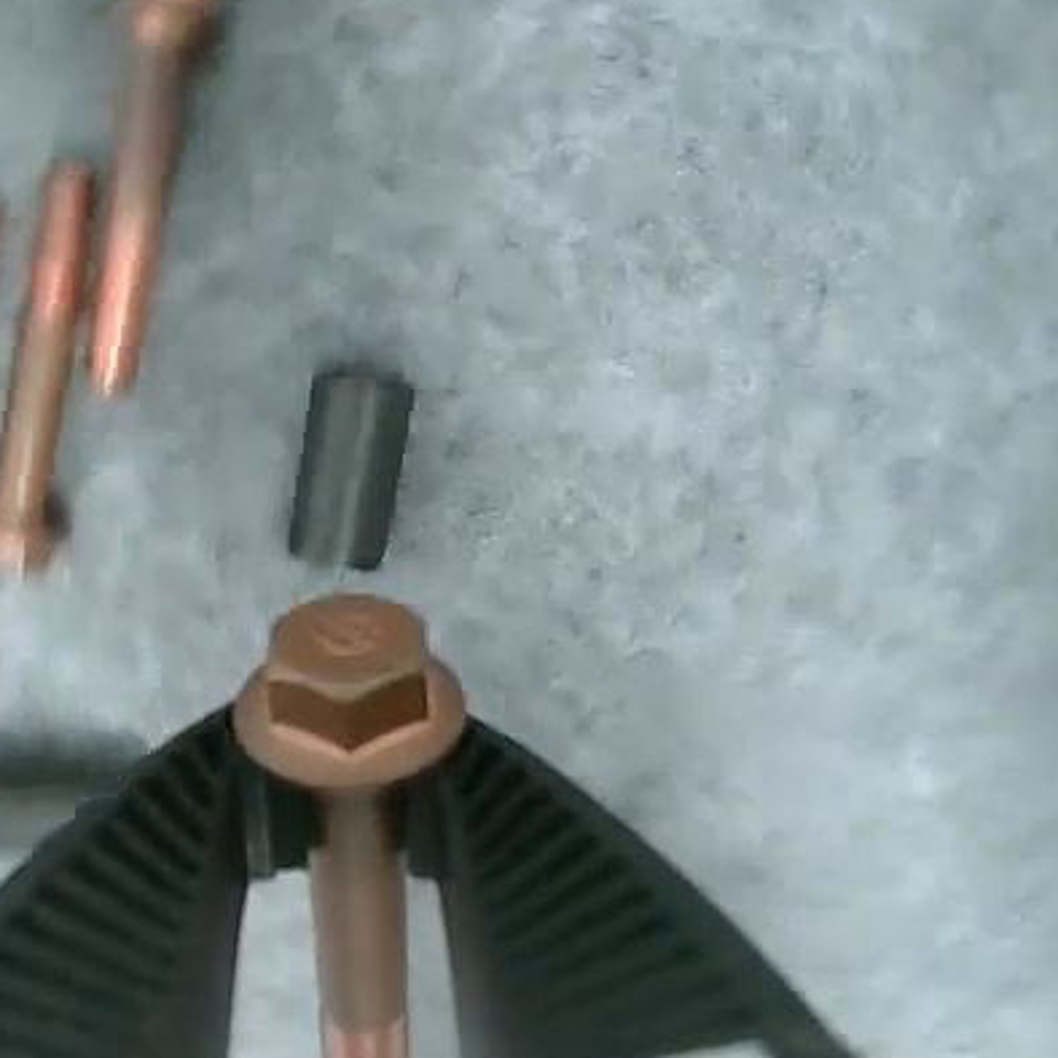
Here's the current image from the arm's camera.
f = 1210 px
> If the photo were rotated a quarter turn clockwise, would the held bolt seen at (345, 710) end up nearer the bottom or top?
top
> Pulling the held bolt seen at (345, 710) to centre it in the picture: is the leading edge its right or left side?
right
